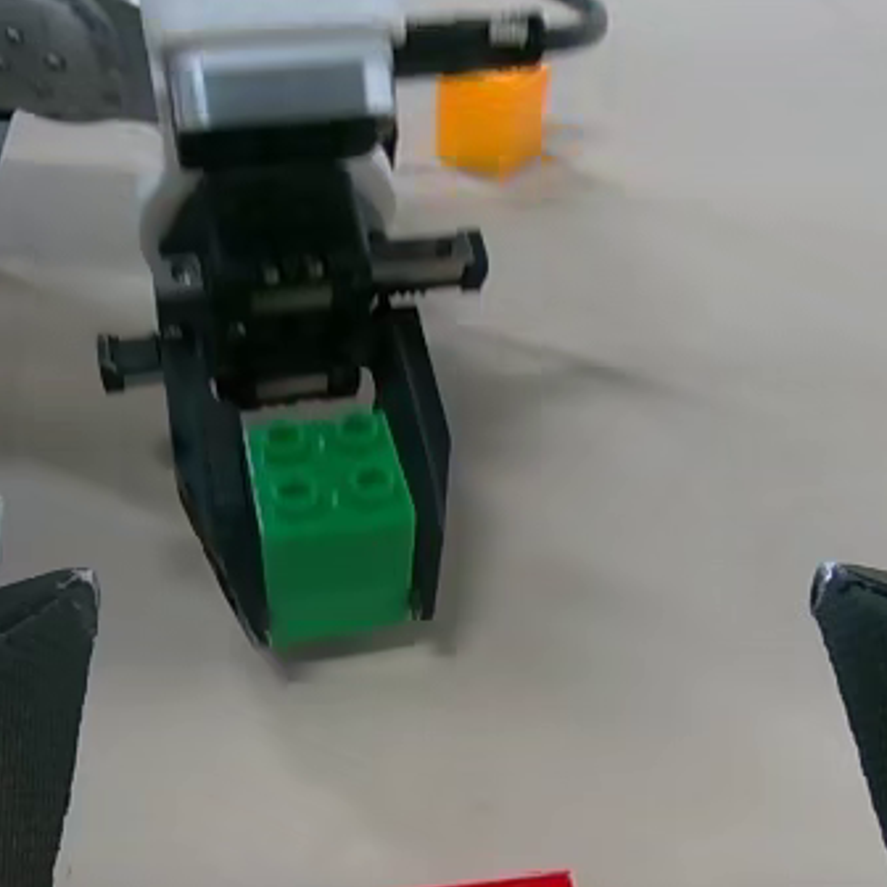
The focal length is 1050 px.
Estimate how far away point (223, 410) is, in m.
0.223
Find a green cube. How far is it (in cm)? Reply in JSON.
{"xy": [333, 505], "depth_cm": 19.9}
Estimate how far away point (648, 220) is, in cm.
35.8
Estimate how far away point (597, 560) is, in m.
0.246
